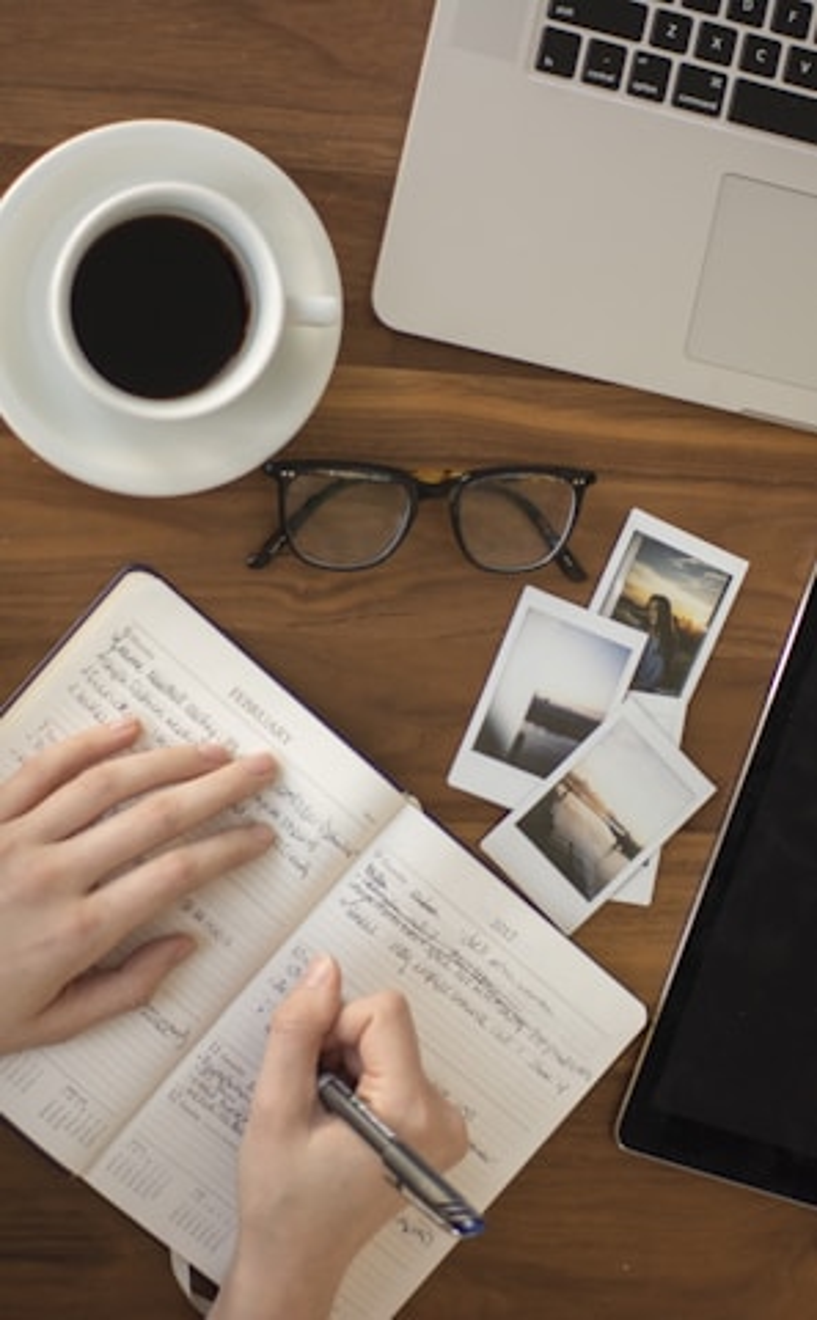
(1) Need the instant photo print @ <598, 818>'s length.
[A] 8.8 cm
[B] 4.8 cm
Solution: A
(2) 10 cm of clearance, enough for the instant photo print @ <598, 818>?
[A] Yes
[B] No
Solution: A
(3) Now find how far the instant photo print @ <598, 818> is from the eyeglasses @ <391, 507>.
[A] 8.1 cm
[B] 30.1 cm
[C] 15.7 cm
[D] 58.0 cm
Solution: C
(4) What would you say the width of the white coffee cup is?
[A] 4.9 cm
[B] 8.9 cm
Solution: B
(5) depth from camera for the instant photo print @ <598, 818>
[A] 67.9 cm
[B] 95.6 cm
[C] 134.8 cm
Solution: B
